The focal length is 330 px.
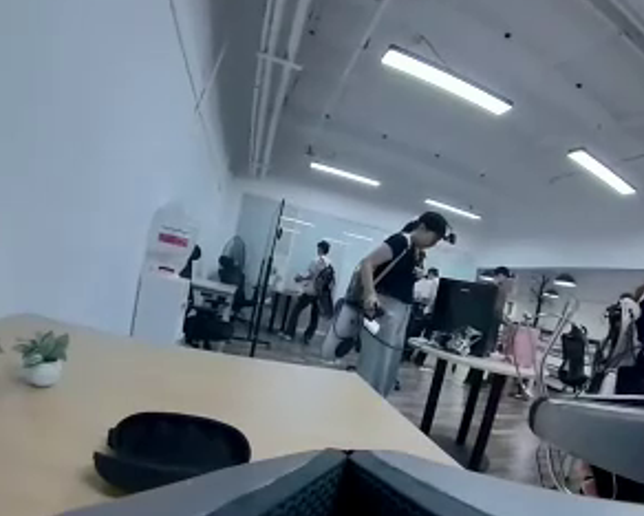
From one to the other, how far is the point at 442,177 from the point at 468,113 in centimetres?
150.7

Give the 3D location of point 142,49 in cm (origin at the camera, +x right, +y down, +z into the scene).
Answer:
(-81.5, -94.4, 130.0)

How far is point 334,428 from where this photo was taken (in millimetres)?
574

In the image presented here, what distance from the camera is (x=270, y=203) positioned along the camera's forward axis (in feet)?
17.75

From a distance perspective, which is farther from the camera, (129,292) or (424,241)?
(424,241)

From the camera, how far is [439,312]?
2.27 meters

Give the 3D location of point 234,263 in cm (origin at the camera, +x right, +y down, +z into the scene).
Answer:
(-135.4, 7.9, 512.8)

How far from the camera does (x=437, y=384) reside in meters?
2.18

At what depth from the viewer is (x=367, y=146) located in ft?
17.96

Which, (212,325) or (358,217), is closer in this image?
(212,325)

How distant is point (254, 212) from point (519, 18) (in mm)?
4400

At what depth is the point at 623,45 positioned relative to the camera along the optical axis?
7.043ft

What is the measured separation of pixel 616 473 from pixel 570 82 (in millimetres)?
4357

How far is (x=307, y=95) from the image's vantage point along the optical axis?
465.8 centimetres

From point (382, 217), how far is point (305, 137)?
1869 mm

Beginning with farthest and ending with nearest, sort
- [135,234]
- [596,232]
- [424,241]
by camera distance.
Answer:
[596,232]
[424,241]
[135,234]

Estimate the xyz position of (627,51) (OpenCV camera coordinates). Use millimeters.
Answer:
(2852, -2050, 2185)

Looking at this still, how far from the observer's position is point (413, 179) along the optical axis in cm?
543.0

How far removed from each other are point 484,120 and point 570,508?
497.3 cm

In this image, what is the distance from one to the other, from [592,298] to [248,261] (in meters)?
5.50

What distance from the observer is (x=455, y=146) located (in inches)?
192.63

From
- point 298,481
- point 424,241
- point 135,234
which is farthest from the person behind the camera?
point 424,241
